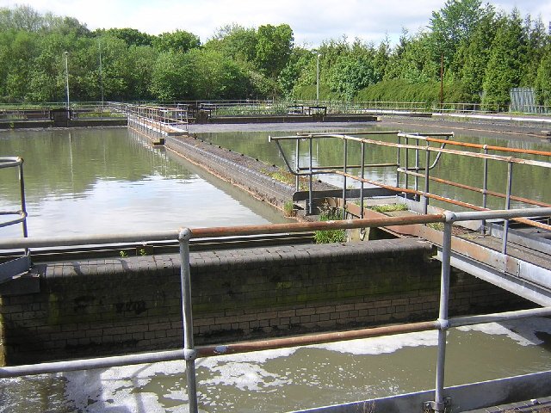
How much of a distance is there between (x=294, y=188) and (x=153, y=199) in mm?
3469

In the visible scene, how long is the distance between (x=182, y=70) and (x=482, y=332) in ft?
197

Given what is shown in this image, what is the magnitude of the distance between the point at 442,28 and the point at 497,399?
264 ft

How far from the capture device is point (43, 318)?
6.40 metres

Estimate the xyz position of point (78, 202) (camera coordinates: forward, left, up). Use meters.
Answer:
(13.94, 4.18, 0.08)

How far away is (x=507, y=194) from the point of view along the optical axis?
6.52 metres

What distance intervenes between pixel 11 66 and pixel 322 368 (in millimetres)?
67304

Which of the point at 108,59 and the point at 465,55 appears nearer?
the point at 465,55

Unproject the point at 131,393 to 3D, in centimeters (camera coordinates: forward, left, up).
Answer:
(553, 122, -158)

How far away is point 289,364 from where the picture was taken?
6.23 meters

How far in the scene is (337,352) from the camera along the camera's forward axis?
6.49 meters

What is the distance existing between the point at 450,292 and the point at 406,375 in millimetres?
1866

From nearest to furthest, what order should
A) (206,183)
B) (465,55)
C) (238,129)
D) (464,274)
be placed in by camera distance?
1. (464,274)
2. (206,183)
3. (238,129)
4. (465,55)

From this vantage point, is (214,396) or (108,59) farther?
(108,59)

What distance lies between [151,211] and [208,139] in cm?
1796

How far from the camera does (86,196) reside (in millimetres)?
14734

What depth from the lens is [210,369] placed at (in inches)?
239

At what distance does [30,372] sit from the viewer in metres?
2.92

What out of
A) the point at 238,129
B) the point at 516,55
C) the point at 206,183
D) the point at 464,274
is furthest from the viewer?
the point at 516,55

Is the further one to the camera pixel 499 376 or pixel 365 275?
pixel 365 275

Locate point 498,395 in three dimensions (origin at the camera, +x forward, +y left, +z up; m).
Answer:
(3.69, -1.26, -1.06)

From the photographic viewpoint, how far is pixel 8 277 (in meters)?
6.13

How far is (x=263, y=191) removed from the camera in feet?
46.6
